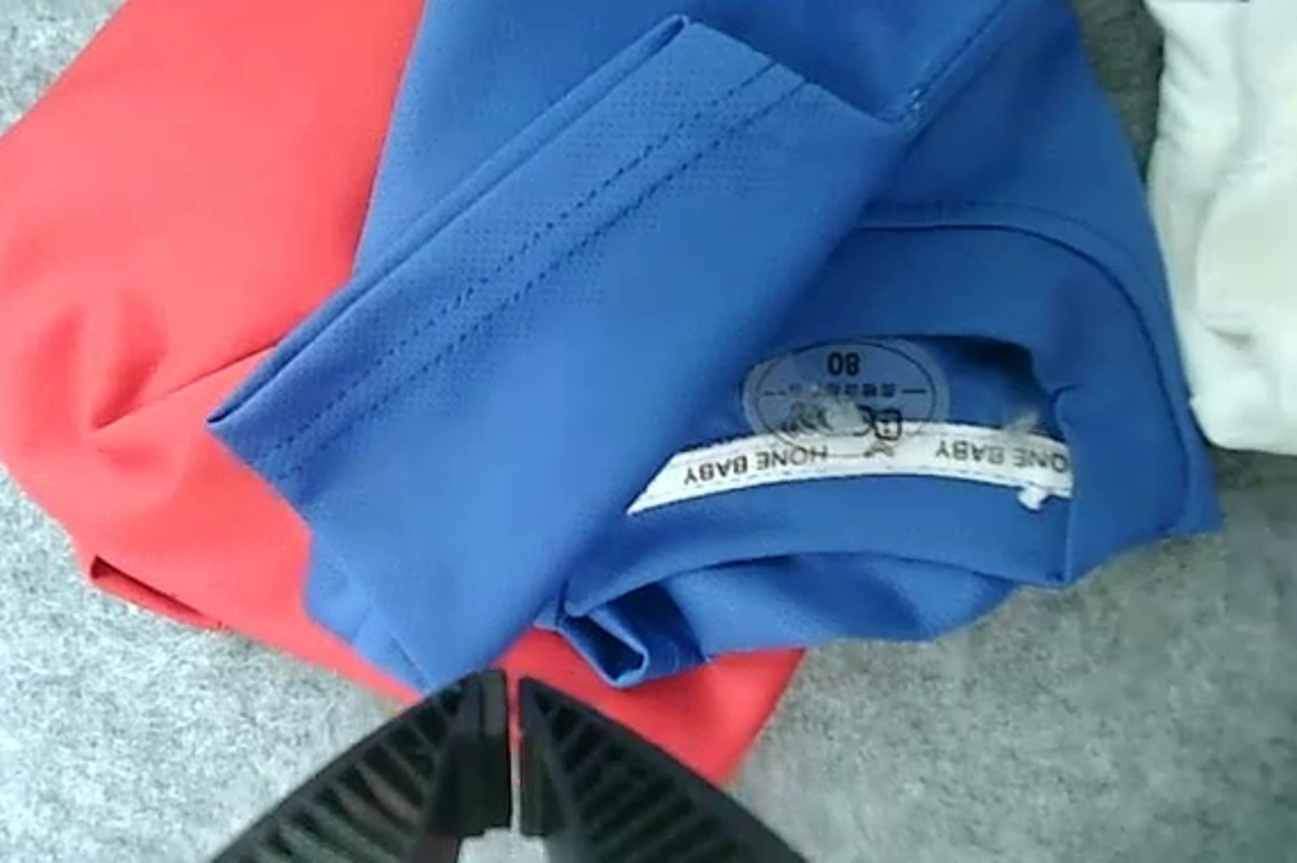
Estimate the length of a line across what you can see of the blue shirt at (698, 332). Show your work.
Actual size ~ 15.2 cm
Opposite edges: (294, 332), (1173, 332)
Size in pixels = 1173 - 294 = 879 px
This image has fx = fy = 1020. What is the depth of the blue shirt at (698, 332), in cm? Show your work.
Depth = focal length * actual size / size in pixels = 1020 * 15.2 / 879 = 17.6 cm
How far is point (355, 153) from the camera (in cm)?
18.5
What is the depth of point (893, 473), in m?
0.192
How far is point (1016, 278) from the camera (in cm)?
18.0
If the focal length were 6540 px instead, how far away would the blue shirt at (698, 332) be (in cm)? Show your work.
Depth = focal length * actual size / size in pixels = 6540 * 15.2 / 879 = 113.1 cm
